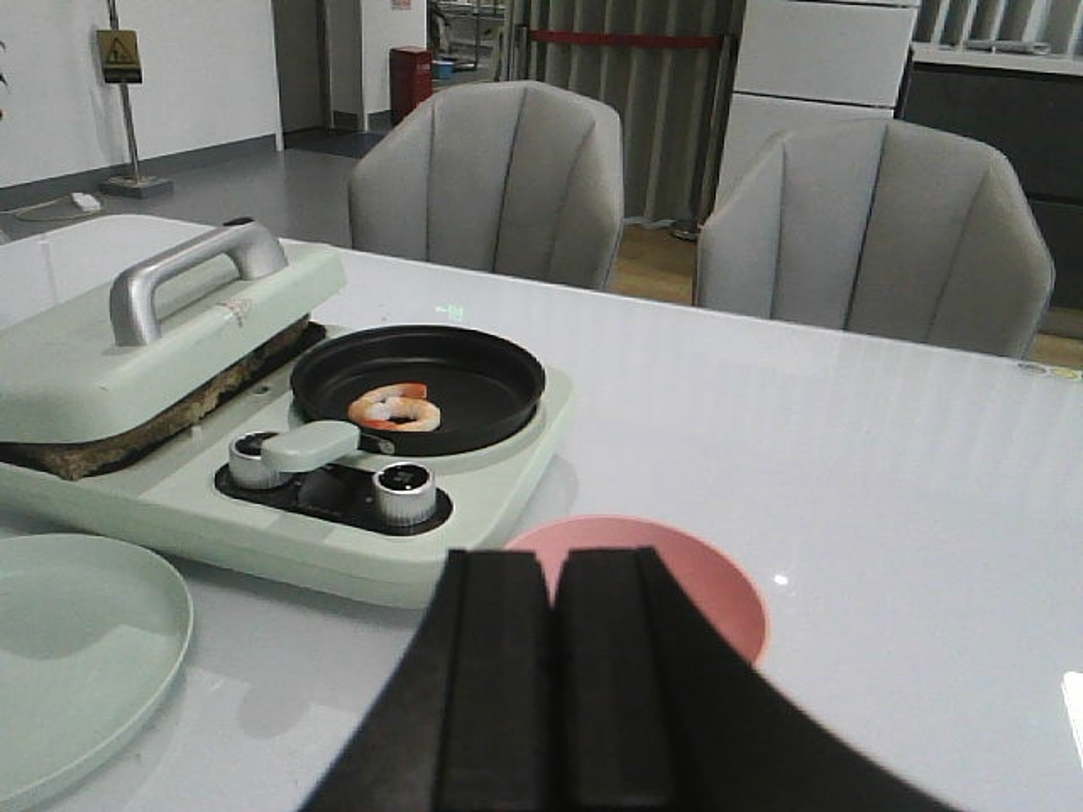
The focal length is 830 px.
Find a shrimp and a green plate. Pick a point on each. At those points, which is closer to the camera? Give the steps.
Shrimp: at (396, 406), depth ≈ 52.9 cm
Green plate: at (95, 609), depth ≈ 43.4 cm
Depths: 43.4 < 52.9
Closer to the camera: green plate
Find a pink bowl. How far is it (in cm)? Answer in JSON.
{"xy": [716, 584], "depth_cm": 43.9}
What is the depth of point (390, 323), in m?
0.828
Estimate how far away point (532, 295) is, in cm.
92.3
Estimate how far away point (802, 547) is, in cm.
53.0
